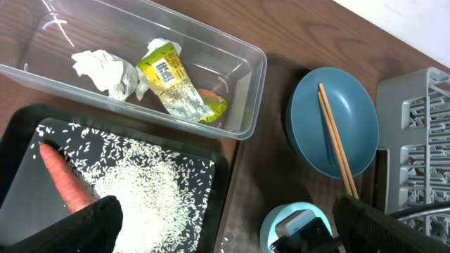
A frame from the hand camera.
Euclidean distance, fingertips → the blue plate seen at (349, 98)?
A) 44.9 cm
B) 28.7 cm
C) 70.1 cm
A
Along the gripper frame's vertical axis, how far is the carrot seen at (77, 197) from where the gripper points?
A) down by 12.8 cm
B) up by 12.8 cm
A
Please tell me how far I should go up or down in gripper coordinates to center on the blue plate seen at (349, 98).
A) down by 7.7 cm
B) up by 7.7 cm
A
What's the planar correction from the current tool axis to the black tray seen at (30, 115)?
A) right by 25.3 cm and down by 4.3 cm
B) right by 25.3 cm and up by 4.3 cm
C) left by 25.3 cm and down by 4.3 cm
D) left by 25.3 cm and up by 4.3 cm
C
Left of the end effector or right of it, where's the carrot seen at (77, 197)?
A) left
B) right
A
